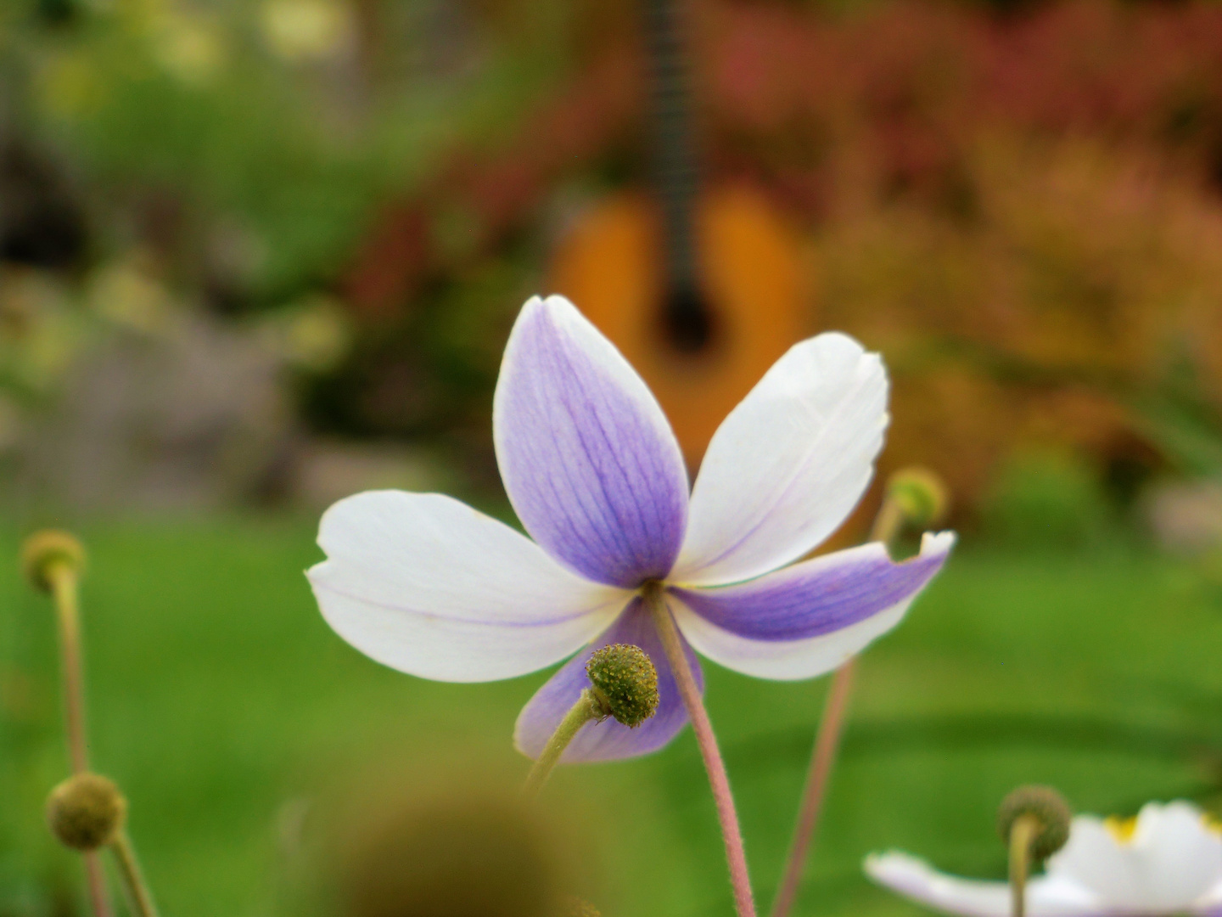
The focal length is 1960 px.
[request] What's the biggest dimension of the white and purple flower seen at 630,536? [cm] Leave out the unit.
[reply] 6.7
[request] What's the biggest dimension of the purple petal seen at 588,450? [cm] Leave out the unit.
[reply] 3.2
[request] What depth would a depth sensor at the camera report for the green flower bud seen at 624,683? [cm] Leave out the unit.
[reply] 18.8
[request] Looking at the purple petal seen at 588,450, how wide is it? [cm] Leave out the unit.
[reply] 1.8
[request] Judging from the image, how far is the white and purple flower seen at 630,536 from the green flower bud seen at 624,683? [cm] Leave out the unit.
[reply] 2.9
